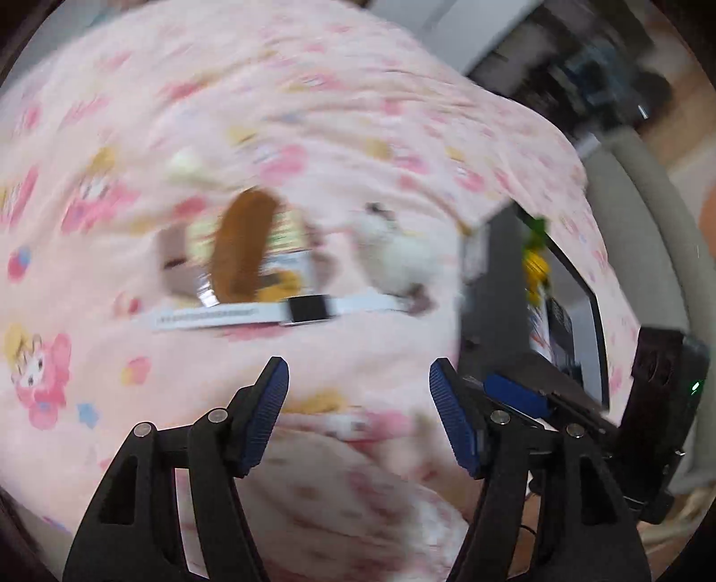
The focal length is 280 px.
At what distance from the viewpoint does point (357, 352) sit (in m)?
0.232

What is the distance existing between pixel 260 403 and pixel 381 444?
0.530 feet

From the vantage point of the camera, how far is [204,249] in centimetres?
20.3

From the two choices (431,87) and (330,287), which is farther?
(431,87)

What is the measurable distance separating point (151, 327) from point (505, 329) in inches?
12.28

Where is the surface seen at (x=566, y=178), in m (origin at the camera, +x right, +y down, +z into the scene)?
(0.771, -0.412, 0.716)

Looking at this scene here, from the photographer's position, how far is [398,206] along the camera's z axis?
0.333 metres

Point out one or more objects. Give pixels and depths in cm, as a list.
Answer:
- white fluffy pompom charm (394, 255): 24.4 cm
- brown wooden comb (244, 246): 21.5 cm
- dark grey container (496, 285): 28.5 cm
- white-strapped smartwatch (309, 308): 22.9 cm
- pink cartoon-print bedspread (313, 112): 31.6 cm

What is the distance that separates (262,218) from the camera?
230mm

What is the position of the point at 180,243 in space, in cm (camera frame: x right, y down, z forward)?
(-14.5, -4.0, 19.4)

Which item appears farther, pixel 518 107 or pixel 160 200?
pixel 518 107

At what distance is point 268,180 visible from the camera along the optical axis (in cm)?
25.9

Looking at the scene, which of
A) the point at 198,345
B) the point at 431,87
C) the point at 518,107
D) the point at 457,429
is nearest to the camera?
the point at 457,429

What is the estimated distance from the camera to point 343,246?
27.3cm

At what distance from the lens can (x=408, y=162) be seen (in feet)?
1.223

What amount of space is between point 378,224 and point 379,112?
24.3cm

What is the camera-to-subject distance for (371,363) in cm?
23.2

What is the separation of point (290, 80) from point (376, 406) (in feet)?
1.480
